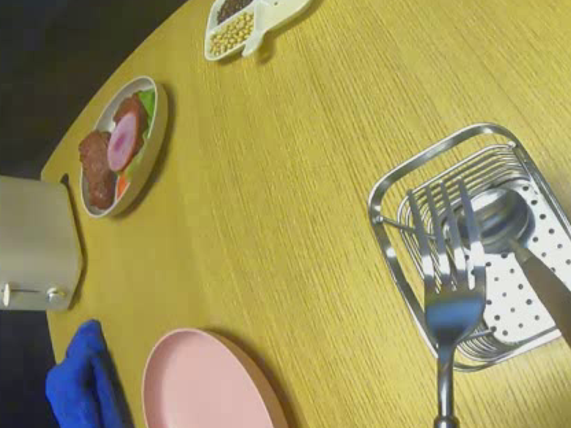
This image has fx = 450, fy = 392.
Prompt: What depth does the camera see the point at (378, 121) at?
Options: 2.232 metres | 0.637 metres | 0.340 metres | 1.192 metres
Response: 0.340 metres

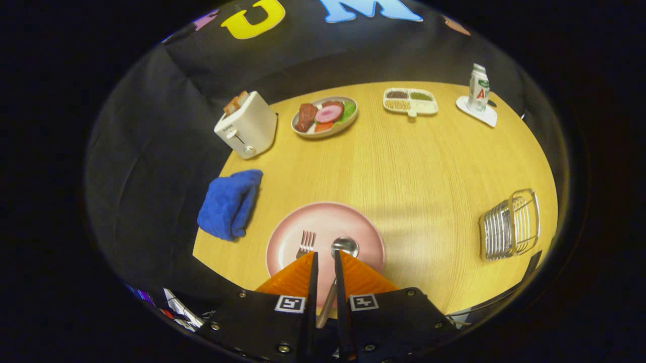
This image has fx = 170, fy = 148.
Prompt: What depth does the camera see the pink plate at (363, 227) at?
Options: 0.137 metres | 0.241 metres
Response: 0.241 metres

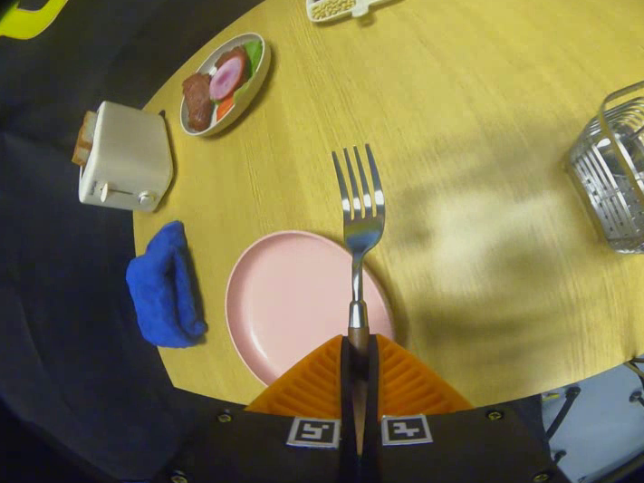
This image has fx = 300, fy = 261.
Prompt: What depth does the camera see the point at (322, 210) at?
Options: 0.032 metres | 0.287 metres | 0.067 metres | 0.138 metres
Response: 0.287 metres

